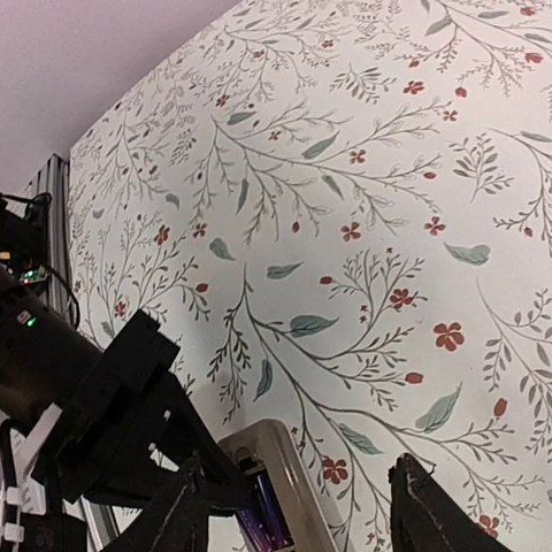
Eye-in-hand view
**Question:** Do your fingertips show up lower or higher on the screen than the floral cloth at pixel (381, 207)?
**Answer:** The fingertips are lower in the camera image.

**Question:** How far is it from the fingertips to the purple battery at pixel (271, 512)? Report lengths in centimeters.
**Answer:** The straight-line distance between the gripper tips and the purple battery at pixel (271, 512) is 11.5 centimeters.

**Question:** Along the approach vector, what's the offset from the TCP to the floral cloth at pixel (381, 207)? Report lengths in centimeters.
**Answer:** In the pointing direction, the distance still to close between the jaws and the floral cloth at pixel (381, 207) is 18.1 centimeters.

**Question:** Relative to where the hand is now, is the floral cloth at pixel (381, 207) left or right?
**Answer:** In the photo, the floral cloth at pixel (381, 207) is found to the right of the gripper.

